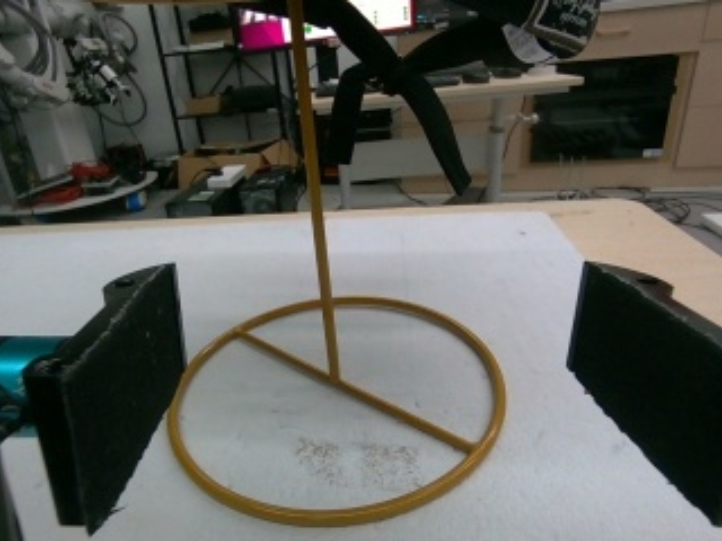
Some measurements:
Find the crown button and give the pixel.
crown button not visible

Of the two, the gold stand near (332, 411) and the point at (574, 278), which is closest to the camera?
the gold stand near (332, 411)

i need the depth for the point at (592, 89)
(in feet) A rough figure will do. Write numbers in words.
eight feet

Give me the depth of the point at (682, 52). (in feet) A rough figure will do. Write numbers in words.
seven feet

